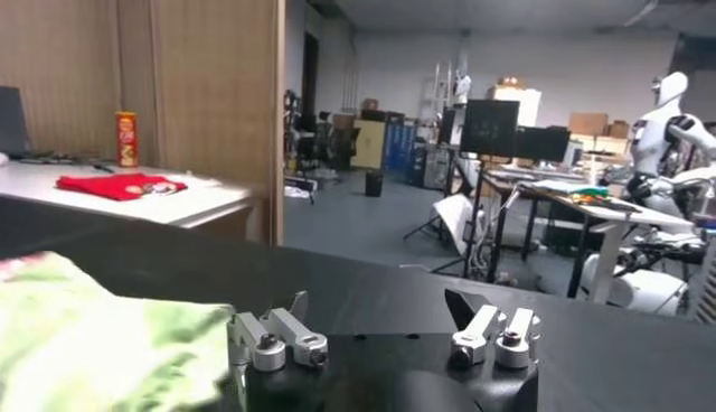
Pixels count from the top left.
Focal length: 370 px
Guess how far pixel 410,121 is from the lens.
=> 783.1 centimeters.
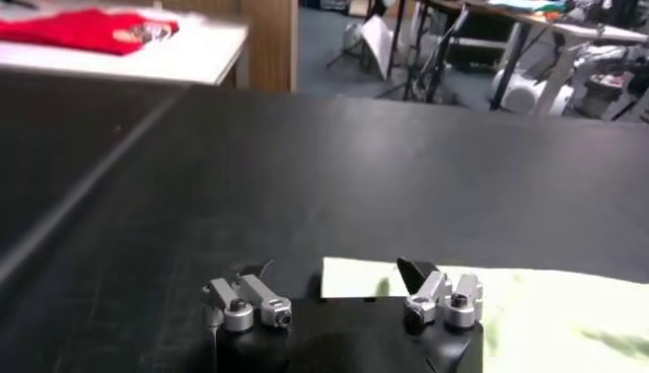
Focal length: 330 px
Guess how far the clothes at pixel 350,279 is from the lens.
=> 23.6 centimeters.
